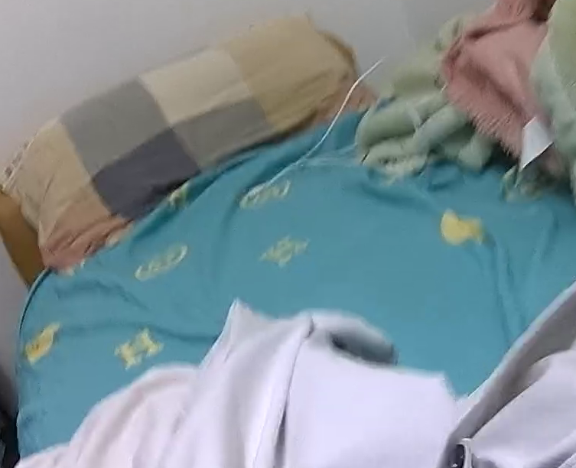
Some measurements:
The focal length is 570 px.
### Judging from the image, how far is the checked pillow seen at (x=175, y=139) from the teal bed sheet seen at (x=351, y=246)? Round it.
approx. 0.52 m

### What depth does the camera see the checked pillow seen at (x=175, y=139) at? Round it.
approx. 0.98 m

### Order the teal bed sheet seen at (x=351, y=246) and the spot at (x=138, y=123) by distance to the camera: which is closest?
the teal bed sheet seen at (x=351, y=246)

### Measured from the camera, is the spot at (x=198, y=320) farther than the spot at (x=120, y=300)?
nope

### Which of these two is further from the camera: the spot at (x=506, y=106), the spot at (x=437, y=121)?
the spot at (x=437, y=121)

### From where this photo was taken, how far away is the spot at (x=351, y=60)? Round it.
approx. 1.22 m

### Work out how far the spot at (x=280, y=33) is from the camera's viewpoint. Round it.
approx. 1.16 m

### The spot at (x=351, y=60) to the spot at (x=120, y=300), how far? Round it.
approx. 0.80 m

